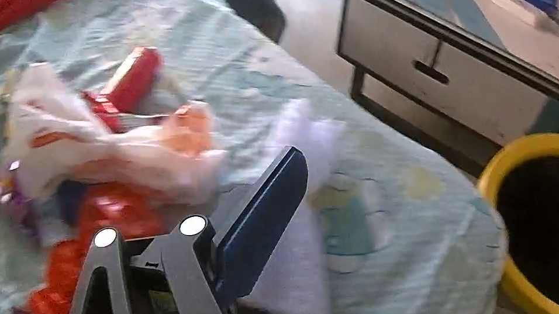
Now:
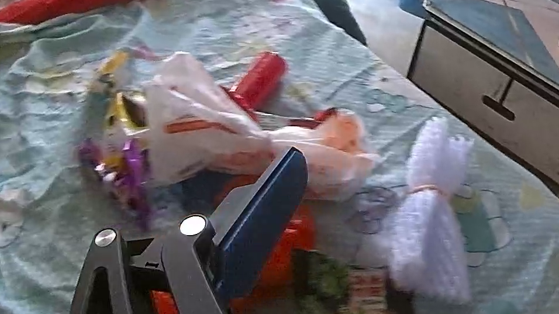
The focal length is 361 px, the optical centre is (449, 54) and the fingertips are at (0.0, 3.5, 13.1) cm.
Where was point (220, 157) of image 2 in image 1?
[73, 168]
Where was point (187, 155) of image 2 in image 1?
[49, 169]
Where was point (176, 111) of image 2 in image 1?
[32, 126]
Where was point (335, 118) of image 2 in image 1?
[183, 113]
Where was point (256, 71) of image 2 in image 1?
[129, 69]
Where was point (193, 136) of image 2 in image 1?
[50, 149]
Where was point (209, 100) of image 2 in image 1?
[62, 110]
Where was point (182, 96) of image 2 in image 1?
[35, 109]
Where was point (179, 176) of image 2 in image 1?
[45, 190]
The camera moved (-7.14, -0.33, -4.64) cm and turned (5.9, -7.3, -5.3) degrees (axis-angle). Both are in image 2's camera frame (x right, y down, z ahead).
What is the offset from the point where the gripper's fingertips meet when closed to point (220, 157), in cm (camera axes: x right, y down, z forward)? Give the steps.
Same point in image 1: (73, 168)
Lens distortion: too large to triangulate
Depth ≈ 18.1 cm
Right of the camera ≈ -14.0 cm
Down from the camera ≈ 6.3 cm
Offset = (right, down, depth) − fingertips = (-14.0, 6.3, 18.1) − (0.0, 3.5, 13.1) = (-14.0, 2.8, 5.0) cm
Between the fingers? no
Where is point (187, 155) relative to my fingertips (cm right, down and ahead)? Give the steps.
Same point in image 1: (49, 169)
Lens distortion: too large to triangulate
Depth ≈ 16.7 cm
Right of the camera ≈ -15.6 cm
Down from the camera ≈ 6.0 cm
Offset = (right, down, depth) − fingertips = (-15.6, 6.0, 16.7) − (0.0, 3.5, 13.1) = (-15.6, 2.5, 3.6) cm
Between the fingers? no
